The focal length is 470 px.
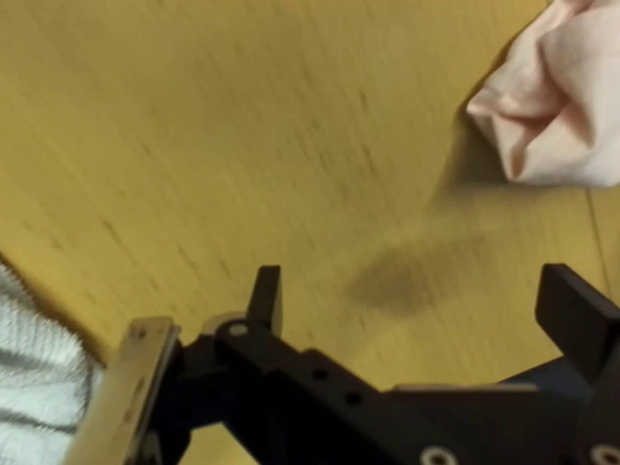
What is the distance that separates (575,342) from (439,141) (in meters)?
0.138

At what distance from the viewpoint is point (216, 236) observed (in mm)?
267

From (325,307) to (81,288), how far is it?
144 mm

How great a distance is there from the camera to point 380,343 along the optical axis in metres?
0.316

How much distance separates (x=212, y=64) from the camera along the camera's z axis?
0.729 ft

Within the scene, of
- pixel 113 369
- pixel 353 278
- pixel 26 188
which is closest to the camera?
pixel 113 369

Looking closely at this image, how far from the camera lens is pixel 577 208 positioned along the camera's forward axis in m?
0.274

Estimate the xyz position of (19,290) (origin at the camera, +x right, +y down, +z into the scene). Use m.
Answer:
(-0.160, 0.032, 0.269)

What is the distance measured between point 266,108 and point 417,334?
0.179 metres

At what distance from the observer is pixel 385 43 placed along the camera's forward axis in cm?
22.1

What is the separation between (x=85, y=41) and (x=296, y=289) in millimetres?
168

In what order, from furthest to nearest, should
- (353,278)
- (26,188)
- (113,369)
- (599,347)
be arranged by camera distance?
1. (353,278)
2. (26,188)
3. (599,347)
4. (113,369)

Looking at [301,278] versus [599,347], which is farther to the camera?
[301,278]

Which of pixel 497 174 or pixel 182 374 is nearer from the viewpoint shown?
pixel 182 374

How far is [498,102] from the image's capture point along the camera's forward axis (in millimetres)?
218

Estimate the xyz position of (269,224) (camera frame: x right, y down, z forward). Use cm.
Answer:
(-2.2, -0.5, 26.6)

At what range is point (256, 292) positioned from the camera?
0.136 meters

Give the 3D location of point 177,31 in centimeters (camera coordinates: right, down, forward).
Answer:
(-5.9, -9.0, 21.5)

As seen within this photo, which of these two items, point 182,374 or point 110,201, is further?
point 110,201

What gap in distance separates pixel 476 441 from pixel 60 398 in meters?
0.282

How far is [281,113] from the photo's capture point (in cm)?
23.5

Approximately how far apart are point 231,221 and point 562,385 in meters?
0.276

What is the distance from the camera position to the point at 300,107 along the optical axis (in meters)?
0.234
